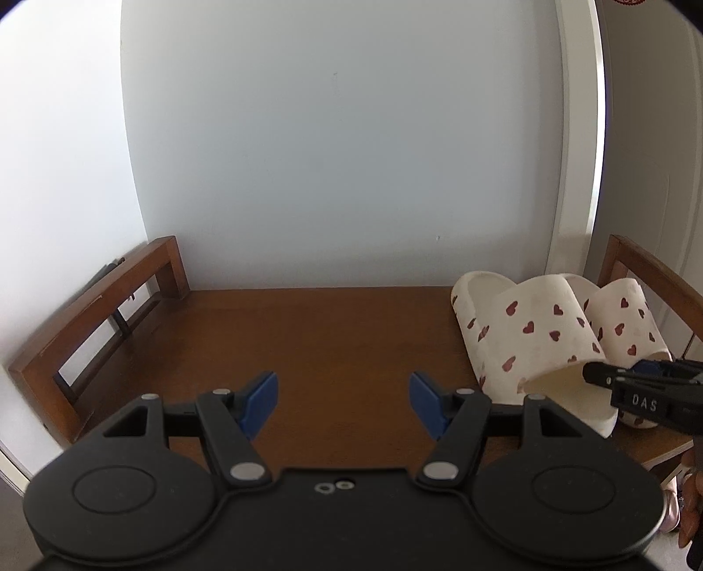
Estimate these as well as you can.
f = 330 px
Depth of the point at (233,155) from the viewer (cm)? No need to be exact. About 38 centimeters.
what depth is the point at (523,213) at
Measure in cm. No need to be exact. About 40 centimeters.
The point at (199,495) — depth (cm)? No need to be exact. About 5 centimeters.
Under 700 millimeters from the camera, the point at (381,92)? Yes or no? Yes.
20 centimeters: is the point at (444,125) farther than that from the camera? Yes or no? Yes.
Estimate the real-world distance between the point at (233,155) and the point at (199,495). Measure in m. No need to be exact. About 0.41 meters.
